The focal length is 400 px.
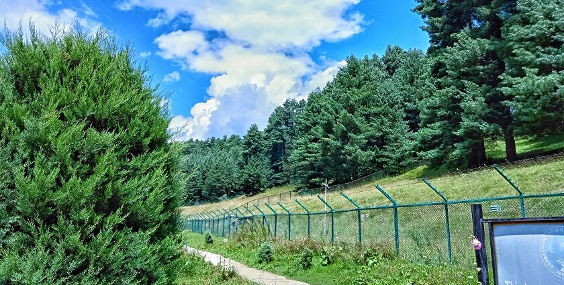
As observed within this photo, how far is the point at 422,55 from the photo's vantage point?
2785 inches

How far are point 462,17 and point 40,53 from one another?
34.1 meters

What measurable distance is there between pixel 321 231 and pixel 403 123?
37.6 meters

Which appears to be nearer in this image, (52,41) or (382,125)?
(52,41)

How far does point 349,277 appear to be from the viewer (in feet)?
32.7

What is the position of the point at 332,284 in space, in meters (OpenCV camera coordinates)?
(1.26, 3.58, 9.97)

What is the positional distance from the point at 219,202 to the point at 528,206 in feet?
197

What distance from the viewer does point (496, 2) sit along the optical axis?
27125 millimetres

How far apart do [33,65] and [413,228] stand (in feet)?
35.5

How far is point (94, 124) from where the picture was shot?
3881mm

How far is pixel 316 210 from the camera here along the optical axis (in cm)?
2734

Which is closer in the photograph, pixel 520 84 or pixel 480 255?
pixel 480 255

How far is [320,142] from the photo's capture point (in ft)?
171

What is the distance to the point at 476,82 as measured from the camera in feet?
93.9

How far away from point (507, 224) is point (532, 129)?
2456cm

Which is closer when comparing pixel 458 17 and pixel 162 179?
pixel 162 179

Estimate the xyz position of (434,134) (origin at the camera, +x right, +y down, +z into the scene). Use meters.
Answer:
(12.10, -0.64, 31.39)

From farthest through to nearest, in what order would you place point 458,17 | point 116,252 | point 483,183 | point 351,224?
point 458,17
point 483,183
point 351,224
point 116,252

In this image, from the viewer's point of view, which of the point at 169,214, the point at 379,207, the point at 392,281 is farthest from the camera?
the point at 379,207

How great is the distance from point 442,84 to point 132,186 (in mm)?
31044

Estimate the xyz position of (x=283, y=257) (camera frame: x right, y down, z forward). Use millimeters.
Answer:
(61, 4169, 14391)

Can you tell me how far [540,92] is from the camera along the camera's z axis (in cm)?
2134

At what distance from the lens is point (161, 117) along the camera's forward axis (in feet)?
14.5
